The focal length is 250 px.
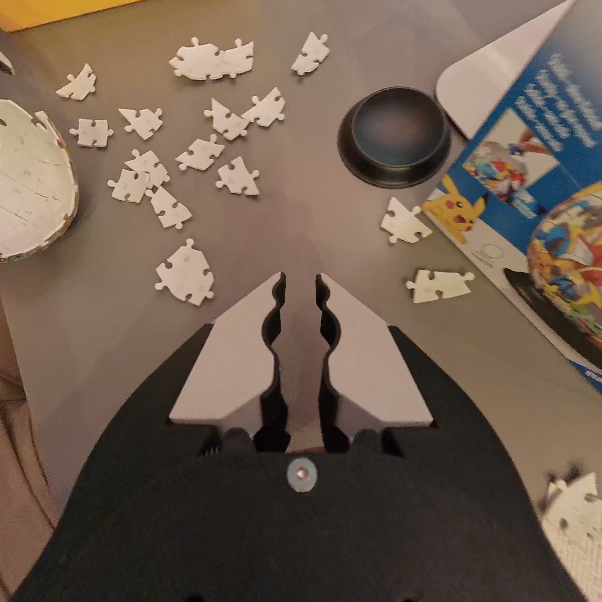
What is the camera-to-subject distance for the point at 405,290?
7.45 inches

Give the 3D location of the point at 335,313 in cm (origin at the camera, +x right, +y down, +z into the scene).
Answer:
(1.4, 0.5, 10.1)

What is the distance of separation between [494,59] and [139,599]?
13.93 inches

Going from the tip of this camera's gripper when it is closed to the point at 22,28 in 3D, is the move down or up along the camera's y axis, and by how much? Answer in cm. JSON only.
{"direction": "up", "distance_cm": 26.5}

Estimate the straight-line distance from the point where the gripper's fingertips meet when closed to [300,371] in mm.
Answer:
74

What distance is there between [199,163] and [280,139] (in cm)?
7.3

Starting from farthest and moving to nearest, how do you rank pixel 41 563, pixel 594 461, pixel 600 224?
pixel 594 461
pixel 600 224
pixel 41 563

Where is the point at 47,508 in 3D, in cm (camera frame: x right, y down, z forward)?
(-20.8, 17.0, 20.7)

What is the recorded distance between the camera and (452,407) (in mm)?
67

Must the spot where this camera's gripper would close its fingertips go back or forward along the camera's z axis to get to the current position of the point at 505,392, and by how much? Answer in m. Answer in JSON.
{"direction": "forward", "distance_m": 0.019}

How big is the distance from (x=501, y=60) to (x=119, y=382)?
1.325ft

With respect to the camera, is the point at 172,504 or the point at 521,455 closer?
the point at 172,504

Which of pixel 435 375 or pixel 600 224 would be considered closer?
pixel 435 375

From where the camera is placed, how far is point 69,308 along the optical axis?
0.206m

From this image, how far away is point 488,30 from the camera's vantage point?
0.221 meters

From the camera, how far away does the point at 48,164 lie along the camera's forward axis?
0.213 metres

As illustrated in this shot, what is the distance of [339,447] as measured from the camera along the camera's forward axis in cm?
17.3

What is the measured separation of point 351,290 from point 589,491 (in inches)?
7.51

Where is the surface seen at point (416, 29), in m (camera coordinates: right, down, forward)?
(0.104, -0.244, 0.227)

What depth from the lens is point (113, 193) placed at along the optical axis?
0.219 meters

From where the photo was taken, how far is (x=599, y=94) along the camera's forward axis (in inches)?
3.35

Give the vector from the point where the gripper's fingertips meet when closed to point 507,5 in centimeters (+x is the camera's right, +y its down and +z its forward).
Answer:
(18.2, -24.7, 7.1)

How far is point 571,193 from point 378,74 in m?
0.196

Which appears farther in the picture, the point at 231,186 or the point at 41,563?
the point at 231,186

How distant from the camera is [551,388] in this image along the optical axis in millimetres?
170

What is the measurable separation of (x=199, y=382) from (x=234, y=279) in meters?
0.137

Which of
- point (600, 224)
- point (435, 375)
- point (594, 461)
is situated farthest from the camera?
point (594, 461)
